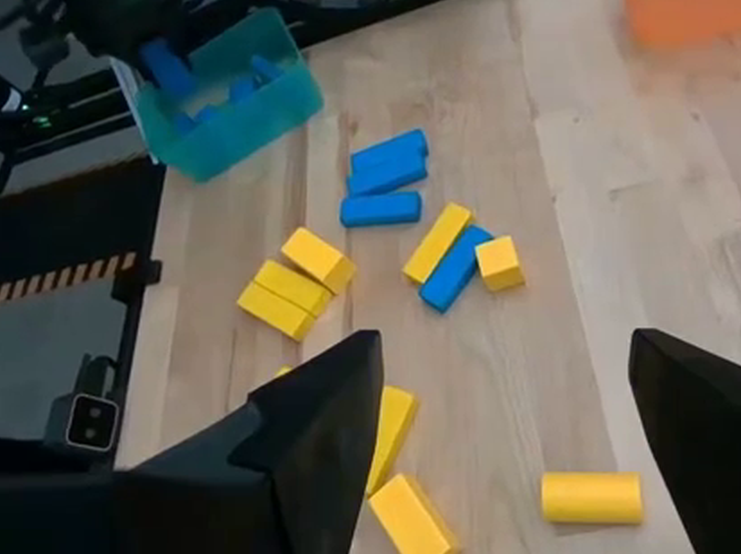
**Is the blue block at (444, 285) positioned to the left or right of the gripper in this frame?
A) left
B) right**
A

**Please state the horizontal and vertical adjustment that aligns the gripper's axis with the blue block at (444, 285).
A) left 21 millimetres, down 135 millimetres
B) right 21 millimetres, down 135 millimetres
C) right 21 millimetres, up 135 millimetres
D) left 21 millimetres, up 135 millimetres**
A

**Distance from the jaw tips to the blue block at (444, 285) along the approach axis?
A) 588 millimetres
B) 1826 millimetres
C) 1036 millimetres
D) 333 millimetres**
D

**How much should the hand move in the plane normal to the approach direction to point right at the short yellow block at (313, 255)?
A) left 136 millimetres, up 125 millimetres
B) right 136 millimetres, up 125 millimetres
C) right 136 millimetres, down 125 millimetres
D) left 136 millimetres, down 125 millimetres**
D

